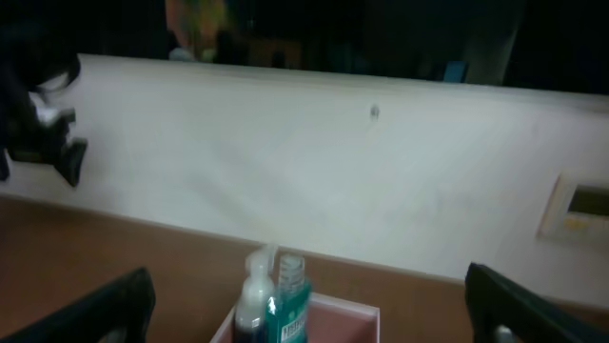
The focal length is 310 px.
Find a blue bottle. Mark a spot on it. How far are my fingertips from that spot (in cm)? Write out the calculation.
Where the fingertips would meet: at (301, 284), depth: about 9.5 cm
Blue bottle: at (288, 304), depth: about 37.9 cm
Ahead = object depth - fingertip depth = 37.9 - 9.5 = 28.4 cm
Right of the fingertips: about -1.6 cm
Down from the fingertips: about 13.0 cm
Distance = sqrt(ahead^2 + right^2 + down^2) = sqrt(28.4^2 + (-1.6)^2 + 13.0^2) = 31.3 cm
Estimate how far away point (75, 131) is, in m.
0.755
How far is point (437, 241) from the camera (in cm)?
64.3
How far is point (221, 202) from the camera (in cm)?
72.8
